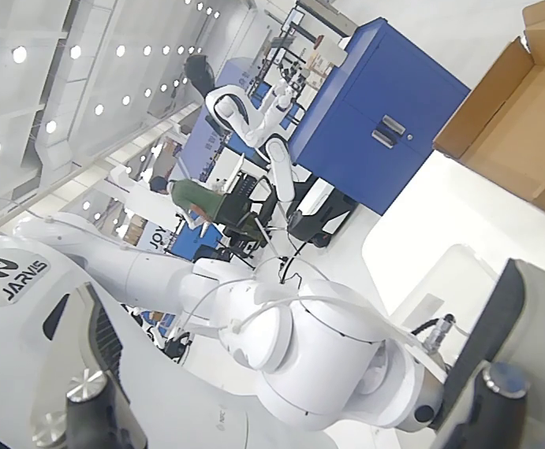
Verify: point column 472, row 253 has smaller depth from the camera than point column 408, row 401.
No

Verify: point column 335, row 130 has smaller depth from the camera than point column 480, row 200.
No

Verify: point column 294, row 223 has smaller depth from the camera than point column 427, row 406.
No

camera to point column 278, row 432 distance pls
0.487 meters

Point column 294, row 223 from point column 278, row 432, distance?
1.921 meters

